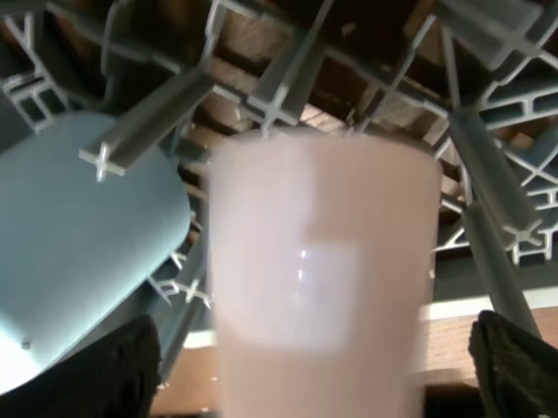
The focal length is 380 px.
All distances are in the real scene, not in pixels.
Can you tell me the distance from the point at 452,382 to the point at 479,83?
24.9 cm

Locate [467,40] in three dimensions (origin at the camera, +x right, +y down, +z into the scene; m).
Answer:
(0.048, -0.043, 0.092)

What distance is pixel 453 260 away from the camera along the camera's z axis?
21.9 cm

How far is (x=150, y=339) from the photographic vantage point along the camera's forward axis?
3.76 inches

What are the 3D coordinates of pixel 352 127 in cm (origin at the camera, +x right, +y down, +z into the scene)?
(3.7, -4.1, 18.5)

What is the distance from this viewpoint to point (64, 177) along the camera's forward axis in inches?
5.12

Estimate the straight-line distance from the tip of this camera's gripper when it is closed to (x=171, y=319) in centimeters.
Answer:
12.9

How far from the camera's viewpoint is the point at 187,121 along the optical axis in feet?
0.630

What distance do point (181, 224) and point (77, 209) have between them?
0.146 ft

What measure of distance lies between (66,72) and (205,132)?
70 mm

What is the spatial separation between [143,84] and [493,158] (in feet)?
0.522

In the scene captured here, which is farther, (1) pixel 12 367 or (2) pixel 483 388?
(1) pixel 12 367

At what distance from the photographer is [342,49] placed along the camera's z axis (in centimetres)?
15.5

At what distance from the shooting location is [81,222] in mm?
125

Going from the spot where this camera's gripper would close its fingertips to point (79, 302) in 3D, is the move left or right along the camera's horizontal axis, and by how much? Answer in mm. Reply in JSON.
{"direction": "left", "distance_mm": 68}

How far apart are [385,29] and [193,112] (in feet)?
0.327

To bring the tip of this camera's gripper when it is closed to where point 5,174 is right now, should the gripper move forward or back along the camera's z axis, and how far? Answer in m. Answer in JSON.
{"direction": "forward", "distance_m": 0.031}

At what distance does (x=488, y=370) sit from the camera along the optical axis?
0.246 feet

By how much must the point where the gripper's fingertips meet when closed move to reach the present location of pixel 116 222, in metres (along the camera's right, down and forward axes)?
(-0.063, -0.030, 0.040)

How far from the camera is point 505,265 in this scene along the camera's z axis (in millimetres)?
152

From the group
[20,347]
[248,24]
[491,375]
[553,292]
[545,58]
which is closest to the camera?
[491,375]

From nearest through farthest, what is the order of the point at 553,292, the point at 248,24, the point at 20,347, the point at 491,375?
the point at 491,375
the point at 20,347
the point at 248,24
the point at 553,292

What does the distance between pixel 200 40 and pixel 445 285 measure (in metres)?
0.183

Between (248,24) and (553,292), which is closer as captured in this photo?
(248,24)

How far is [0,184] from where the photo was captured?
0.399 ft

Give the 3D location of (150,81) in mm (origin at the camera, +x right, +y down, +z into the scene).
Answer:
(-62, -62, 187)

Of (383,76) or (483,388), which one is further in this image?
(383,76)
